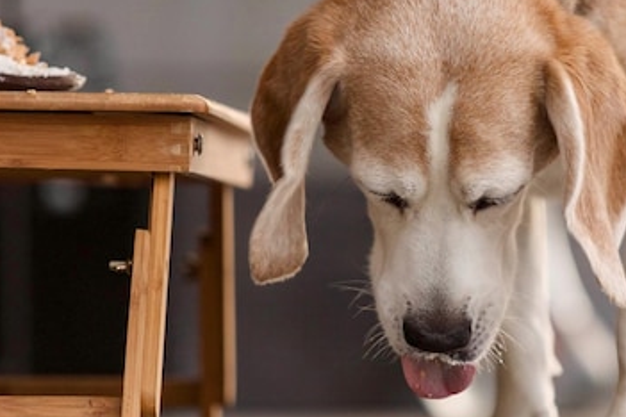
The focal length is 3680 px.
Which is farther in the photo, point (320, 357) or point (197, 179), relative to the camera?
point (320, 357)

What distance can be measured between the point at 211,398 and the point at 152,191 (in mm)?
1654

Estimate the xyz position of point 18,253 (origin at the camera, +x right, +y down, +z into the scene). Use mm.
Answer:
(-814, 126, 10212)

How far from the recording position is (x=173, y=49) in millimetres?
11380

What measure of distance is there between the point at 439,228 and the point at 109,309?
5.83 m

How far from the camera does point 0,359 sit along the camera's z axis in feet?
33.6

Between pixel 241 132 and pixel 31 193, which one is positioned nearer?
pixel 241 132

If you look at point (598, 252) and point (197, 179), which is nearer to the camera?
point (598, 252)

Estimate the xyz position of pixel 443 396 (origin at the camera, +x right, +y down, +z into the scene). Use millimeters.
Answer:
(160, 232, 4530)

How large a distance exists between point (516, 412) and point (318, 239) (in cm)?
546

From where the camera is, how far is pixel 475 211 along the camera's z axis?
14.3 feet

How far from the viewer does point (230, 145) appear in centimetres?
545

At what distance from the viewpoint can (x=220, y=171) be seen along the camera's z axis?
5.21m

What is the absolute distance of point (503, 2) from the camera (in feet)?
14.5

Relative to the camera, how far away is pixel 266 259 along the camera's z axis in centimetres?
464

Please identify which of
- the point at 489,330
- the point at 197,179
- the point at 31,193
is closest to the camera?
the point at 489,330

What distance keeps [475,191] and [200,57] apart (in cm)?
717

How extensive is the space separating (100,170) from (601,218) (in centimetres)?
62

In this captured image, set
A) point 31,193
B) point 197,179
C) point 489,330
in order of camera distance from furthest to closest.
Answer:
point 31,193 > point 197,179 > point 489,330

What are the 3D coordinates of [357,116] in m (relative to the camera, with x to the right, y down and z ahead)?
(0.05, -0.11, 4.37)

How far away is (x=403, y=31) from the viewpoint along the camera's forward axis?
433 cm

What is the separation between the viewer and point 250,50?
452 inches

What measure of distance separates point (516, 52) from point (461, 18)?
3.0 inches
